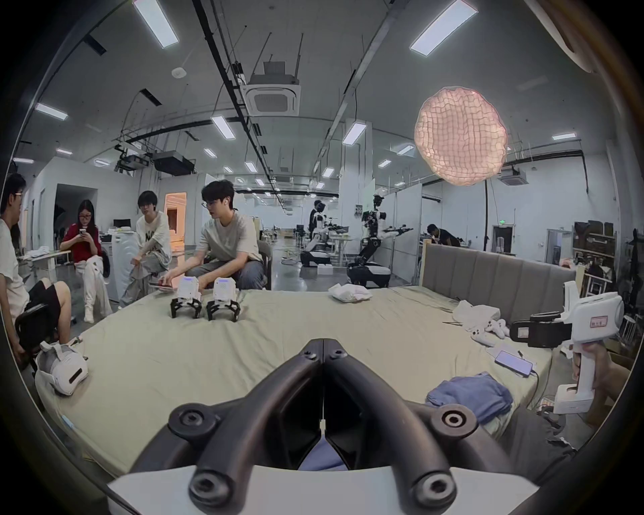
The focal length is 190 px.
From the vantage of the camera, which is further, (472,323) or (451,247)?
(451,247)

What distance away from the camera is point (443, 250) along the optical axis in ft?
3.852

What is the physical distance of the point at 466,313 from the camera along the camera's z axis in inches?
30.22

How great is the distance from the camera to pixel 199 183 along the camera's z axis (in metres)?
5.809

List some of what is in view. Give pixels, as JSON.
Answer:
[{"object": "crumpled blue shirt", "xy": [470, 393]}, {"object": "headset", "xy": [64, 370]}]

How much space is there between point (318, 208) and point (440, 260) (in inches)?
143.39

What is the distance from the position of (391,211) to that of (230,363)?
4052 millimetres

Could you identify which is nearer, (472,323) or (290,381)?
(290,381)

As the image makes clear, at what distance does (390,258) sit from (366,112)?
4.977m

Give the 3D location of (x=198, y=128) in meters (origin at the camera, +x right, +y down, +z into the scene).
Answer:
(-4.435, -4.639, 4.805)

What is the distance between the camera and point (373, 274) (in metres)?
2.865

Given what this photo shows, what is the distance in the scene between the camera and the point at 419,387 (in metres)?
0.406

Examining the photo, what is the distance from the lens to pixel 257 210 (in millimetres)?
7269

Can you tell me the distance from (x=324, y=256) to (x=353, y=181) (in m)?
3.335

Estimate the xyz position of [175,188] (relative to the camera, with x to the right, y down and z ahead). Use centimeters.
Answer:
(-560.9, -267.6, 556.3)

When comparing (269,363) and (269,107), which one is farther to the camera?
(269,107)

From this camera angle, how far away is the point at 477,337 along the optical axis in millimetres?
589

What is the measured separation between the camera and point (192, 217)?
592.7 cm
